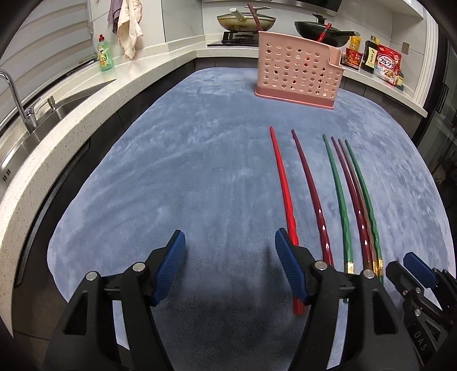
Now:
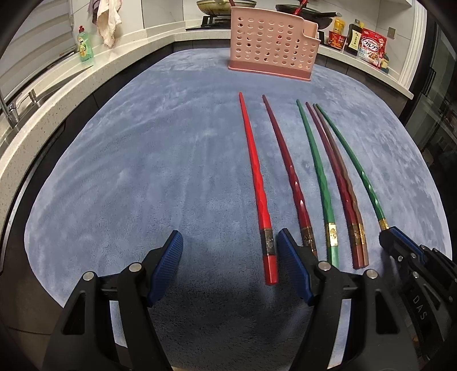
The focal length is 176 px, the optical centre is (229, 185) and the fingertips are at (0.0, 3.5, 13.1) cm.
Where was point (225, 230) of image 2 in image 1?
[263, 269]
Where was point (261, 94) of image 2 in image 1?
[290, 128]
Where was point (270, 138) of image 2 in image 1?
[301, 180]
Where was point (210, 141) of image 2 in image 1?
[247, 182]
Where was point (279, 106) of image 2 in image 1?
[308, 143]
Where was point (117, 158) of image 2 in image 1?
[153, 192]
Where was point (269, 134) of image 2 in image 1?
[300, 175]
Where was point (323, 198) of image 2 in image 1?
[345, 239]
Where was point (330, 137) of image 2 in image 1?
[353, 176]
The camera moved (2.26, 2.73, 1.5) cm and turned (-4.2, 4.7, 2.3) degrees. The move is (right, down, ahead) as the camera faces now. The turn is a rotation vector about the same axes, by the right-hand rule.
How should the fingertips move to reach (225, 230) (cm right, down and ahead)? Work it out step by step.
Same point in image 1: (263, 269)
Lens distortion: too large to triangulate
Estimated depth: about 12.4 cm
Right of the camera: about -0.2 cm
Down from the camera: about 3.3 cm
From the fingertips = (right, down, depth) - fingertips = (-0.2, 3.3, 12.4) - (0.0, 3.5, 13.1) = (-0.2, -0.2, -0.7) cm
Would the fingertips close on that exact spot? yes
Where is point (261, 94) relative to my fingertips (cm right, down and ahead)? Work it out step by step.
Same point in image 1: (290, 128)
Lens distortion: too large to triangulate
Estimated depth: about 24.4 cm
Right of the camera: about 5.0 cm
Down from the camera: about -14.2 cm
From the fingertips = (right, down, depth) - fingertips = (5.0, -14.2, 24.4) - (0.0, 3.5, 13.1) = (5.0, -17.7, 11.3) cm
Would the fingertips close on that exact spot? no
